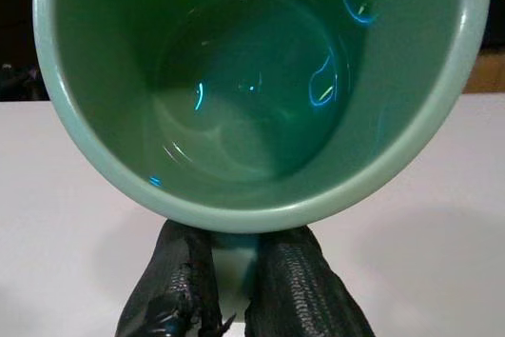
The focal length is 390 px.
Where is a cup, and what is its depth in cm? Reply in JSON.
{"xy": [251, 101], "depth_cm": 13.0}
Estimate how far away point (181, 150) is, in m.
0.131
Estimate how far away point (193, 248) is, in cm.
7.1
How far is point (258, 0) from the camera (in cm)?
12.4
